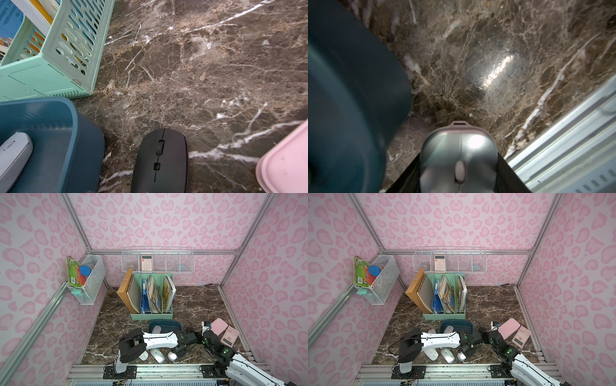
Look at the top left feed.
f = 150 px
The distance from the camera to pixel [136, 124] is 20.7 cm.
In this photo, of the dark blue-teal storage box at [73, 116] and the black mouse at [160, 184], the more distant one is the dark blue-teal storage box.
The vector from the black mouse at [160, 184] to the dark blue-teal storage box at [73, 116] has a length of 10.7 cm.
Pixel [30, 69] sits 21.6 cm from the camera.
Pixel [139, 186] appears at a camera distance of 14.0 cm.
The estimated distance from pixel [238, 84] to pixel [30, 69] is 26.7 cm.
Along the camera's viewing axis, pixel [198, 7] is 26.7 cm out.
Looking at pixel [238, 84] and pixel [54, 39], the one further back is pixel [54, 39].
